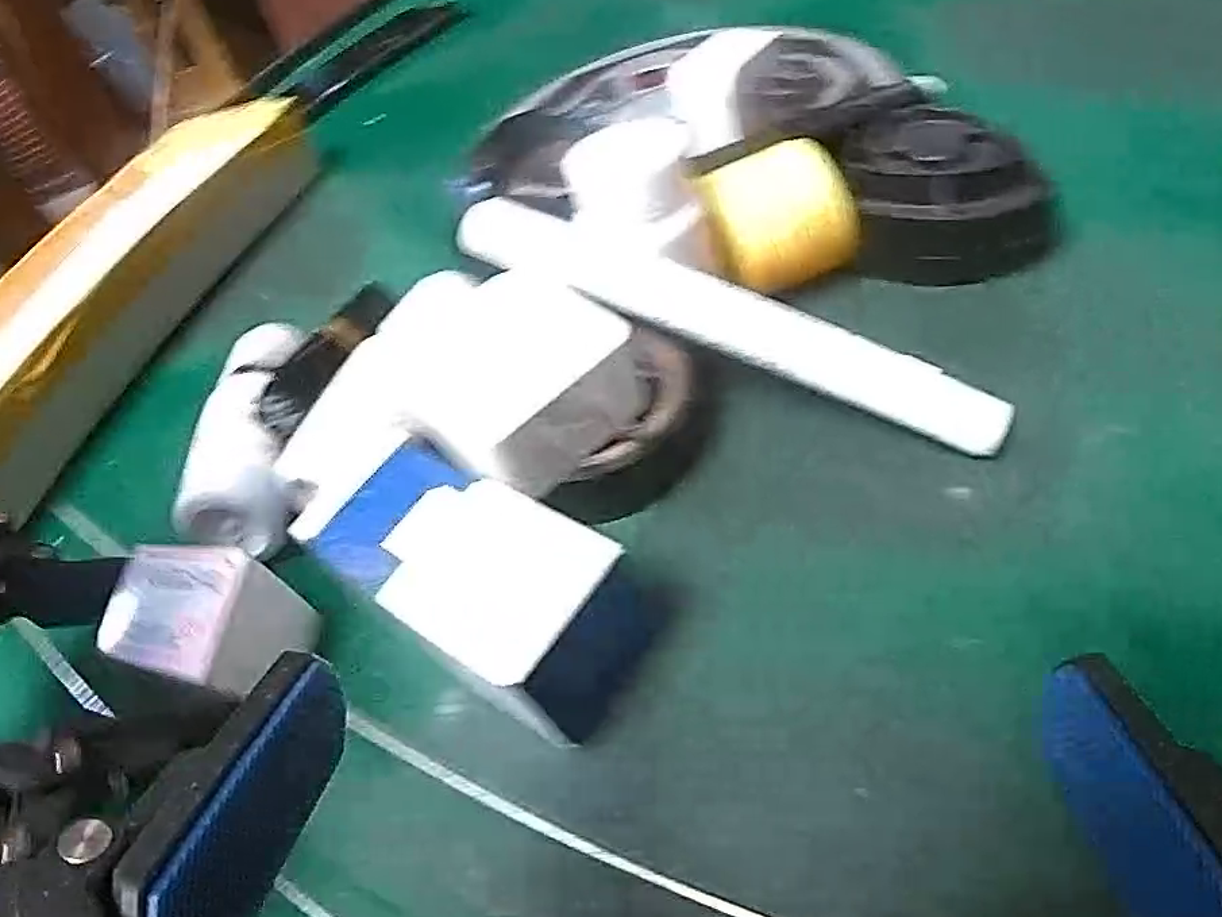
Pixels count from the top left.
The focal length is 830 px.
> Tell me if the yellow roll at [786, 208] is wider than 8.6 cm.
no
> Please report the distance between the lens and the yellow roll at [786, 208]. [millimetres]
223 mm
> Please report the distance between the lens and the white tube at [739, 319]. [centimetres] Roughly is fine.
20 cm
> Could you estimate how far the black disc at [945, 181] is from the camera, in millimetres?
225 mm
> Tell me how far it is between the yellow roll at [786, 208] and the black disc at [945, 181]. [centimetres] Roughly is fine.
5 cm
